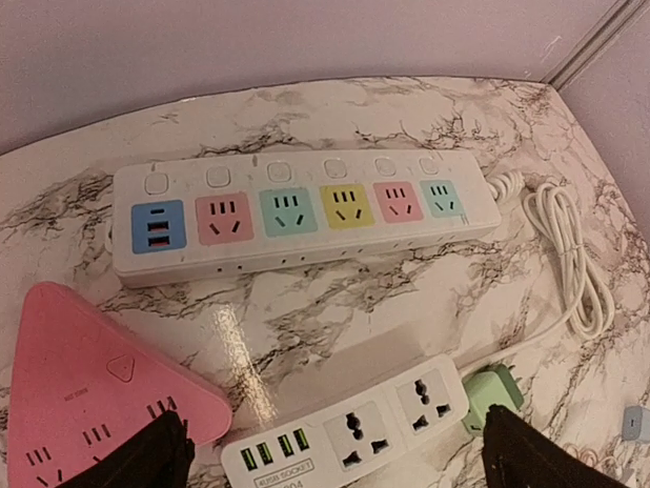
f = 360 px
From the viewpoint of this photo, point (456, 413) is 0.21 meters away.
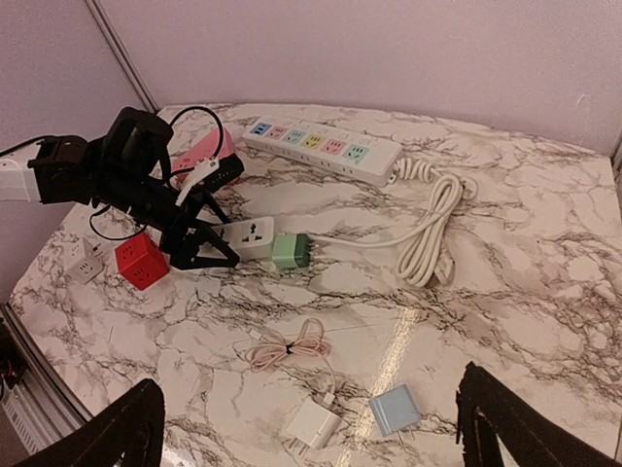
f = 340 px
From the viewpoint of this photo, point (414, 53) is 0.50 meters away.
